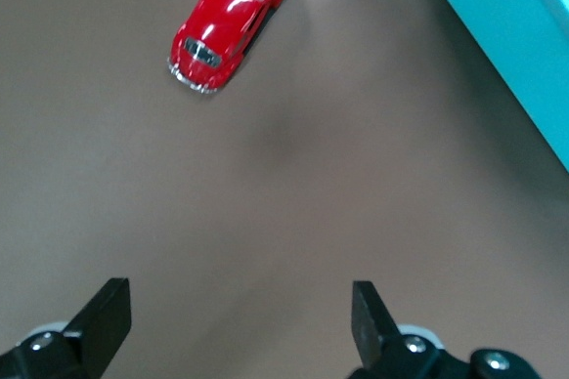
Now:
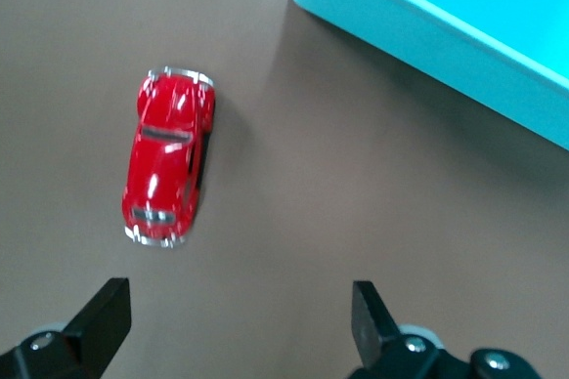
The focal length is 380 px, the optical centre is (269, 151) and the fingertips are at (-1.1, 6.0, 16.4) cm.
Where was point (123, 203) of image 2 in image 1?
[176, 36]
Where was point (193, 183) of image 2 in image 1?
[243, 46]
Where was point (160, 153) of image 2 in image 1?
out of view
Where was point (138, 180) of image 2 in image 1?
[202, 17]
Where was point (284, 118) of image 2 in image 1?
[342, 27]
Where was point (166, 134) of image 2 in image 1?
out of view
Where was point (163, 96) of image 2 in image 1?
out of view
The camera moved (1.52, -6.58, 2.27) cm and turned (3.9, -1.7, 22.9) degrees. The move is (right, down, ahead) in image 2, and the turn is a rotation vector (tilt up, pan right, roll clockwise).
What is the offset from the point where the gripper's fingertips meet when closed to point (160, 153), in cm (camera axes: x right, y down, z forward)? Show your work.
In image 1: out of view, so can't triangulate
Depth by eye ~ 22.4 cm
Right of the camera = (x - centre x) * depth / focal length = (160 - 269) * 22.4 / 380 = -6.4 cm
Down from the camera = (y - centre y) * depth / focal length = (153 - 151) * 22.4 / 380 = 0.1 cm
From the fingertips = (right, down, depth) - fingertips = (-6.4, 0.1, 22.4) - (-1.1, 6.0, 16.4) = (-5.3, -5.9, 6.0) cm
Between the fingers? no
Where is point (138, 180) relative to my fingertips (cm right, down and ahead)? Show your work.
In image 1: (202, 17)
Lens distortion: small
Corrected for the turn = (202, 17) rotated by (-3.9, 1.7, -22.9) degrees = (174, 79)
Parallax in y = 79 - 180 = -101 px
Pixels from centre = 79 - 151 = -72 px
Depth = (focal length * move down - pixels from centre * move ahead) / parallax = (380 * (-6.58) - (-72) * 2.27) / (-101) = (-2500.4 - (-163.44)) / (-101) = -2336.96 / (-101) = 23.1 cm
Right of the camera = (x - centre x) * depth / focal length = (138 - 269) * 23.1 / 380 = -8.0 cm
Down from the camera = (y - centre y) * depth / focal length = (180 - 151) * 23.1 / 380 = 1.8 cm
From the fingertips = (right, down, depth) - fingertips = (-8.0, 1.8, 23.1) - (-1.1, 6.0, 16.4) = (-6.9, -4.2, 6.7) cm
Between the fingers? no
